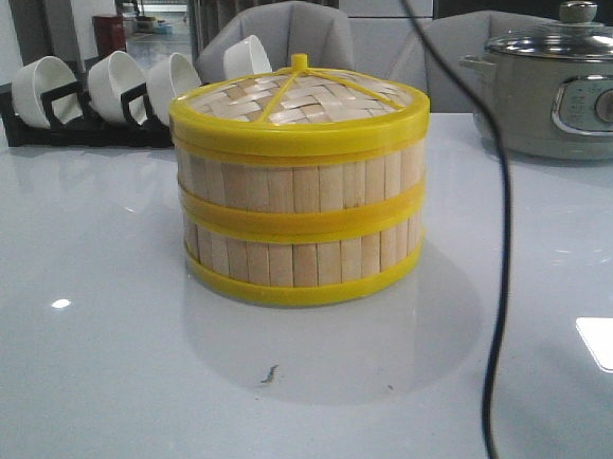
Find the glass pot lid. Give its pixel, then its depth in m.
(578, 33), 0.699 m
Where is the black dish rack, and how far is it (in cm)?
(72, 121), 84.9 cm
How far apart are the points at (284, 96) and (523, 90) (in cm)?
39.6
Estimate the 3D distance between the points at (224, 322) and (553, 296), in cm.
25.8
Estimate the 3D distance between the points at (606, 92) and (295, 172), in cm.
45.1
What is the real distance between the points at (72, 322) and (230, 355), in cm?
13.0
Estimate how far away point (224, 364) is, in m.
0.348
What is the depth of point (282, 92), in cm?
40.3
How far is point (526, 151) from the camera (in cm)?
69.0
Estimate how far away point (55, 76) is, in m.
0.827
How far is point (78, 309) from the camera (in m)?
0.405
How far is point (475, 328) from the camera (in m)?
0.381
